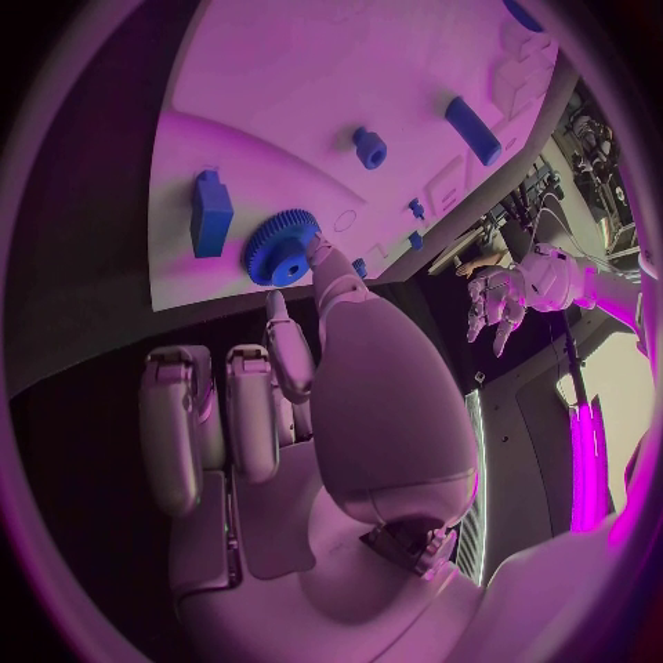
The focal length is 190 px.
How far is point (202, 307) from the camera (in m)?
0.15
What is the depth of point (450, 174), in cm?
15.2
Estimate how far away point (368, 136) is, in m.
0.07
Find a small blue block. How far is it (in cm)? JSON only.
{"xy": [210, 216], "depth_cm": 5.8}
